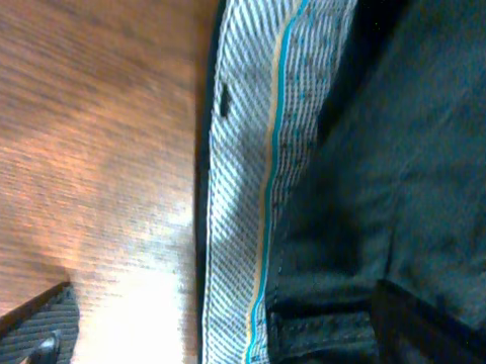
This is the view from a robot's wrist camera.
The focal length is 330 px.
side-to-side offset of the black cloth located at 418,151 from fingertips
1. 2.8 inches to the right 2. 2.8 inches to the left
1.
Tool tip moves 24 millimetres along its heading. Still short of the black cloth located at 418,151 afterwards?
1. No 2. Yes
2.
